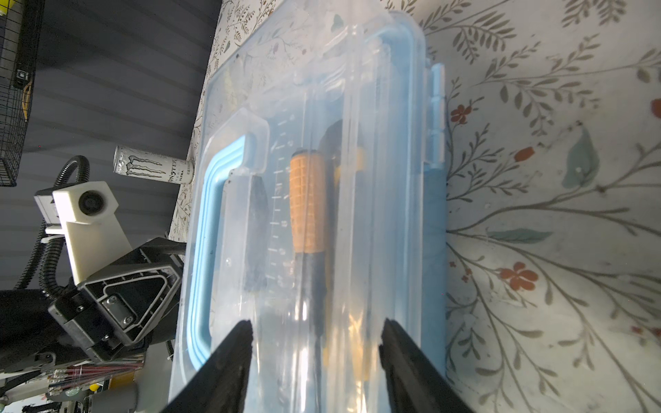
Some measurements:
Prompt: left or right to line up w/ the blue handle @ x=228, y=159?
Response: left

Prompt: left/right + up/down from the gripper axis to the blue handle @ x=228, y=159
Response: left by 0.052 metres, up by 0.046 metres

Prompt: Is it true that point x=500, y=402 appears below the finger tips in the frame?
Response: yes

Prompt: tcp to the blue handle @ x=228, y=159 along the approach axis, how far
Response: 0.073 metres

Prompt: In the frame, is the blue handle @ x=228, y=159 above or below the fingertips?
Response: above

